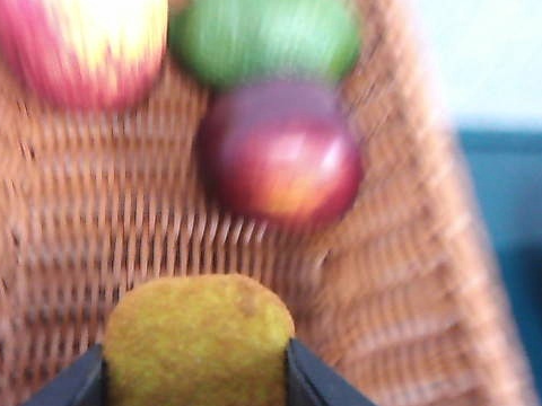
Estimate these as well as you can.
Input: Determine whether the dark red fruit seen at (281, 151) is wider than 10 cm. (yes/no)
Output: no
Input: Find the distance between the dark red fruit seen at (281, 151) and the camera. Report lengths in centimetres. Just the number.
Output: 17.5
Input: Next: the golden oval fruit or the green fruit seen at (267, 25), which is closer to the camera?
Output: golden oval fruit
